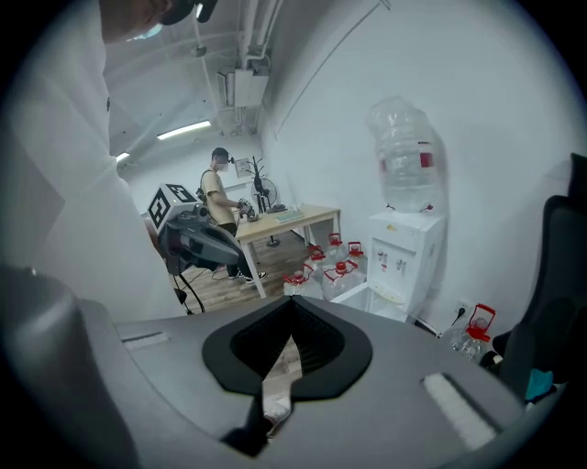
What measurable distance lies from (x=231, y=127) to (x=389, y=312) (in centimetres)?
523.5

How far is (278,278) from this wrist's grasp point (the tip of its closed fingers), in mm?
1686

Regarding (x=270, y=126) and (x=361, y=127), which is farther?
(x=270, y=126)

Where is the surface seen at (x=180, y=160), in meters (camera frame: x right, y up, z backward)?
(-3.563, 2.218, -3.342)

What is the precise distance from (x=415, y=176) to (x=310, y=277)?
0.797 metres

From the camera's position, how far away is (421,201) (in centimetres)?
45.2

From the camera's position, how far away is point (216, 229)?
245 millimetres

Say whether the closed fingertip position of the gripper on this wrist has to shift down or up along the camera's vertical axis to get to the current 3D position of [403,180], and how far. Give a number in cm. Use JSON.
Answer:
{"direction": "up", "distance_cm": 25.9}

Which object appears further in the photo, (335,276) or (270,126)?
(270,126)

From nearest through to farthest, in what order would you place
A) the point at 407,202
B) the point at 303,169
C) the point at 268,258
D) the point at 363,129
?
the point at 407,202, the point at 363,129, the point at 303,169, the point at 268,258

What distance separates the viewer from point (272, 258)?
2215 millimetres

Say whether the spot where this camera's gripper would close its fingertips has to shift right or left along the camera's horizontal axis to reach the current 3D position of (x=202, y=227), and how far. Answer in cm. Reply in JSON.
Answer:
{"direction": "left", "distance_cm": 15.9}

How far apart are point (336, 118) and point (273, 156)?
2.280 metres

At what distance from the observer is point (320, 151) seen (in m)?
1.336

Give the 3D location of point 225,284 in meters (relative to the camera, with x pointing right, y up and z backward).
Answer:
(-0.958, -0.744, -1.749)

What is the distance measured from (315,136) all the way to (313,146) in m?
0.117

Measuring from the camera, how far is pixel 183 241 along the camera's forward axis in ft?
0.630

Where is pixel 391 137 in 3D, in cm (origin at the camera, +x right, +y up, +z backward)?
(39.0, 37.6, -42.5)

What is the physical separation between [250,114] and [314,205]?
351.4 cm

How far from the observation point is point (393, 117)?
380 mm

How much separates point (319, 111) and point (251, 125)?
378.0 cm

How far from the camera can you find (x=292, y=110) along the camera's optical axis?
62.44 inches

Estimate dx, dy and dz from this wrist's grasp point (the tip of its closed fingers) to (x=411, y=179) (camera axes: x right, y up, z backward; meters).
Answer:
(0.470, 0.259, -0.323)

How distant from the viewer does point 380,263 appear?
673mm

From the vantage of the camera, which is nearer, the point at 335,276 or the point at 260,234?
the point at 335,276

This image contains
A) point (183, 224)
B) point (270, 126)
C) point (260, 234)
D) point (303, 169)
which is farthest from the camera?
point (270, 126)

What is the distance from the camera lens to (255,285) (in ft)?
5.377
